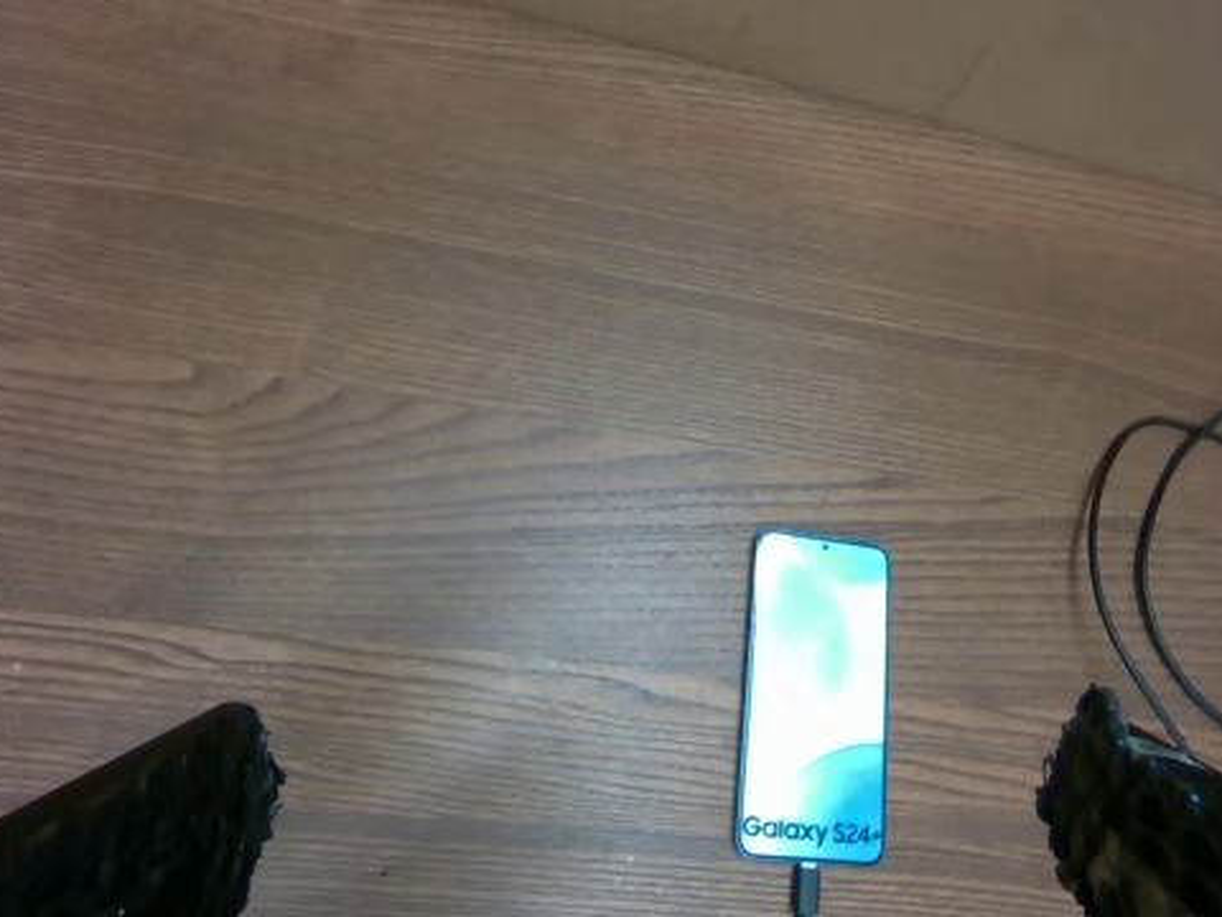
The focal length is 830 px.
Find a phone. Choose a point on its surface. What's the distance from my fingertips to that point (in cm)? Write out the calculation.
Where the fingertips would meet: pixel (668, 753), depth ≈ 9.5 cm
Phone: pixel (813, 767), depth ≈ 40.6 cm
Forward = object depth − fingertip depth = 40.6 − 9.5 = 31.1 cm
Right of the fingertips ≈ 6.8 cm
Down from the fingertips ≈ 11.8 cm
Total distance = √(forward² + right² + down²) = √(31.1² + 6.8² + 11.8²) = 34.0 cm
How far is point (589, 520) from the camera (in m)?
0.422
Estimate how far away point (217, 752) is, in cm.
8.5
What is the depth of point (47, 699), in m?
0.344
